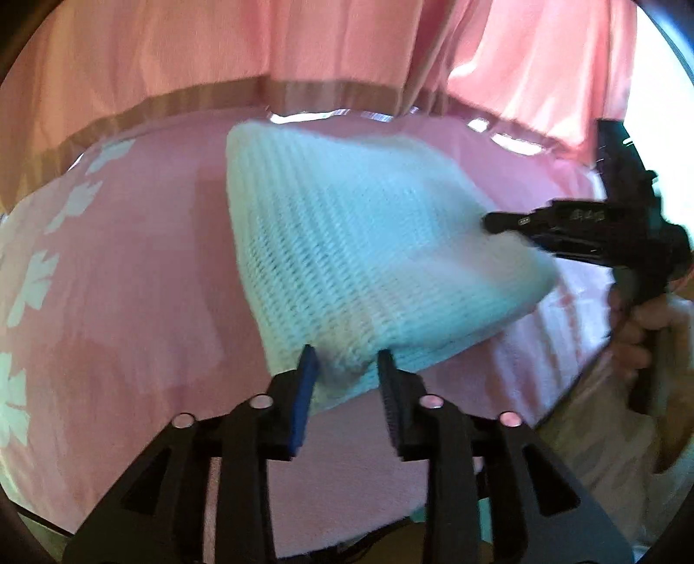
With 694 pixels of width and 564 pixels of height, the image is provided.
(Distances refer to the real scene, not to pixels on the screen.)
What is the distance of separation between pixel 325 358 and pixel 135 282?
0.186 metres

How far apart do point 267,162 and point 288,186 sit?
0.033m

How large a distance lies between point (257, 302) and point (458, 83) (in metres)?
0.672

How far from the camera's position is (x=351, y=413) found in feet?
0.520

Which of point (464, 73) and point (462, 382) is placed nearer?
point (462, 382)

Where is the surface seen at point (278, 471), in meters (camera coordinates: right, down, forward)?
(-0.040, 0.114, 0.128)

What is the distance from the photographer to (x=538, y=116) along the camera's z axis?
499mm

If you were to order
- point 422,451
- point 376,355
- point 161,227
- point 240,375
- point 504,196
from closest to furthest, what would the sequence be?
point 422,451, point 376,355, point 240,375, point 161,227, point 504,196

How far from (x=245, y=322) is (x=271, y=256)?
66mm

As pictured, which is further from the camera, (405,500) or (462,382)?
(462,382)

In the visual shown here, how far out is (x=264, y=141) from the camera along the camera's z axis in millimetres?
182

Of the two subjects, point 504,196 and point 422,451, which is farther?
point 504,196

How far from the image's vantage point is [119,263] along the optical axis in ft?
0.613

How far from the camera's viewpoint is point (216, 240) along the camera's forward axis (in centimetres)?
22.0

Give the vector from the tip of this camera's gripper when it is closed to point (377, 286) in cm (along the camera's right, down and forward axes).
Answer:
(1.7, -3.3, 0.2)

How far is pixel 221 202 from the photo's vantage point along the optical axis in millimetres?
251

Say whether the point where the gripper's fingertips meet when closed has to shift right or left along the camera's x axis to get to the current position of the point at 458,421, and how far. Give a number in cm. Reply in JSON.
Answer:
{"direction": "right", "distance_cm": 3.2}

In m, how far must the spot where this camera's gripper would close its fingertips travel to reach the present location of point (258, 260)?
0.067

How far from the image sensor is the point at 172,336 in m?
0.163

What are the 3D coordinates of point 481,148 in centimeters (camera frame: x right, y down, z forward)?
(29.9, -29.3, 47.4)

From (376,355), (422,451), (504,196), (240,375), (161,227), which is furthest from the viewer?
(504,196)

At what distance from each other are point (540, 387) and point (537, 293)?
0.098 metres

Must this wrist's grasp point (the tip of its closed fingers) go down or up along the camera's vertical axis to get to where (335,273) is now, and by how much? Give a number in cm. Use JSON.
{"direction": "up", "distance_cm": 4.0}

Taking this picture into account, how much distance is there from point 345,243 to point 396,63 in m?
0.476

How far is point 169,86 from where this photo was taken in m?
0.311

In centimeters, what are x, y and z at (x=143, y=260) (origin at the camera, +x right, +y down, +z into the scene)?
(-18.4, -2.1, 19.5)

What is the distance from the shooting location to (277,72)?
13.98 inches
